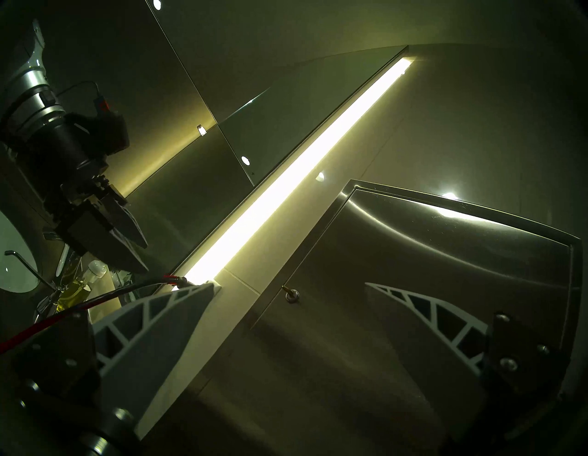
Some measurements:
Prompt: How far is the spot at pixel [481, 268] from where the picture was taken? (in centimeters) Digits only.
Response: 27.0

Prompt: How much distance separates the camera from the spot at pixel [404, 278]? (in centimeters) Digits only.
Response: 30.5

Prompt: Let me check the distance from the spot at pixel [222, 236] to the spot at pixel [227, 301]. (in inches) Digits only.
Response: 5.5

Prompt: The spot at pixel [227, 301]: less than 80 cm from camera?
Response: Yes.

